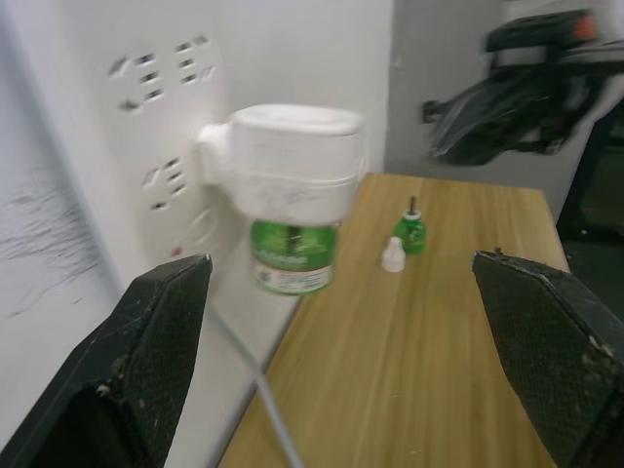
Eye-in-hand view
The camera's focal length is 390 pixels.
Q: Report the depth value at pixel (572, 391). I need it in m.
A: The camera is 0.064 m from pixel (572, 391).
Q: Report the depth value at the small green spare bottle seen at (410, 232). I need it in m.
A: The camera is 0.483 m from the small green spare bottle seen at (410, 232).
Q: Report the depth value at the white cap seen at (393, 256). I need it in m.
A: The camera is 0.460 m from the white cap seen at (393, 256).
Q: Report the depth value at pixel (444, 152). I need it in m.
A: The camera is 0.161 m from pixel (444, 152).
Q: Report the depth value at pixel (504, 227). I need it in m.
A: The camera is 0.528 m from pixel (504, 227).
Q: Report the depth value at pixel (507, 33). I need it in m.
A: The camera is 0.183 m from pixel (507, 33).
